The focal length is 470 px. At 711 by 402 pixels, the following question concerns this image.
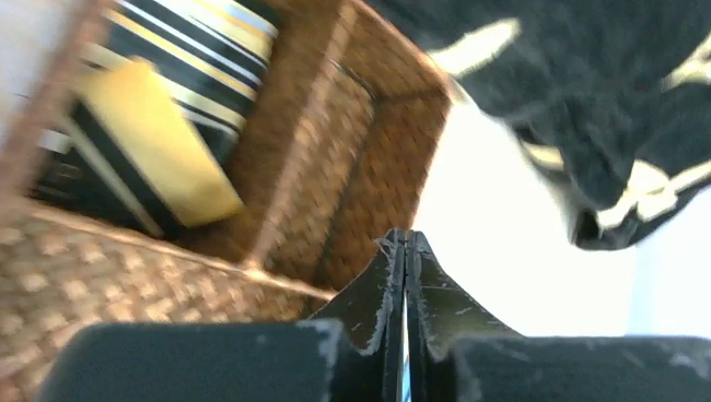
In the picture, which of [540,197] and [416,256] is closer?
[416,256]

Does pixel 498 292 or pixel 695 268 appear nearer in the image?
pixel 498 292

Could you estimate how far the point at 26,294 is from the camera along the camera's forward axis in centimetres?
23.4

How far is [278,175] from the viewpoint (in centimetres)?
23.2

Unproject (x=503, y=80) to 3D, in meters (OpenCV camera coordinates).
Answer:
(0.107, -0.087, 0.328)

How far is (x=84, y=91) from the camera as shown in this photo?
221 mm

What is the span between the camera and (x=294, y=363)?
1.32 inches

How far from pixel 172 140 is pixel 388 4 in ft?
0.434

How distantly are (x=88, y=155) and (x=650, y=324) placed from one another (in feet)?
2.887

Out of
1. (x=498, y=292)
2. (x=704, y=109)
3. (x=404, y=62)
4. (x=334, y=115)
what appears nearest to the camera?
(x=404, y=62)

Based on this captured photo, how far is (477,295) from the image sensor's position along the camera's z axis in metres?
0.473

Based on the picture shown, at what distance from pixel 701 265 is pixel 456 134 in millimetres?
599

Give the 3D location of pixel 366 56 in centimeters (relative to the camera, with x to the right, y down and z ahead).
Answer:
(0.8, -9.3, 30.2)

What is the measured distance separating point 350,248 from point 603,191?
0.296 metres

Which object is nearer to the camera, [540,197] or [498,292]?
[498,292]

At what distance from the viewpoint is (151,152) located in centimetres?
23.9

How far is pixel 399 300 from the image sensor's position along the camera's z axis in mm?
93

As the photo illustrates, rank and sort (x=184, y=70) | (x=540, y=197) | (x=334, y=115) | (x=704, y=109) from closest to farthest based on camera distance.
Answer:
(x=184, y=70), (x=334, y=115), (x=704, y=109), (x=540, y=197)

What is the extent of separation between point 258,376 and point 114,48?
239 millimetres

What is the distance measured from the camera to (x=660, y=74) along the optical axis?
1.048ft

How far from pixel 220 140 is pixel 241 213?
50mm

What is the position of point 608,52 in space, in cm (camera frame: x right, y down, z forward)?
(17.1, -10.0, 29.8)

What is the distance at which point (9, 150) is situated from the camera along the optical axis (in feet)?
0.717
